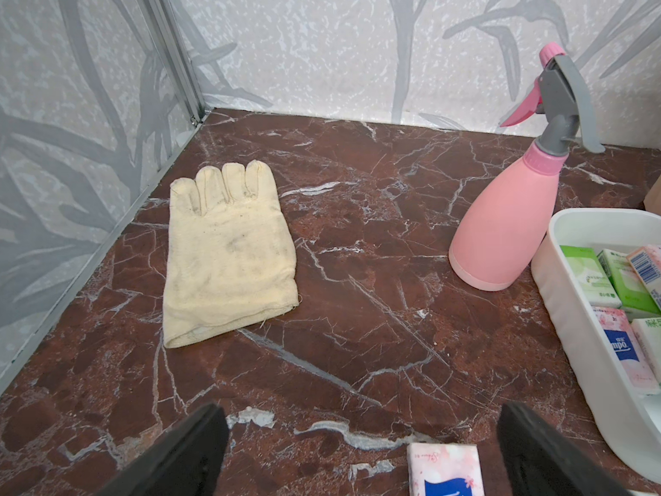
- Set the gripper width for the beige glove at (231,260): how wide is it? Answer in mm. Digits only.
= 143
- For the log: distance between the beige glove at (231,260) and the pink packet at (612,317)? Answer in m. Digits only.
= 0.404
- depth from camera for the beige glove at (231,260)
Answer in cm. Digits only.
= 33.0
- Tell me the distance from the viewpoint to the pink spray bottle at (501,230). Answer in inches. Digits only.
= 10.8
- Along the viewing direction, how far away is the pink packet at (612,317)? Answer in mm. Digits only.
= 284
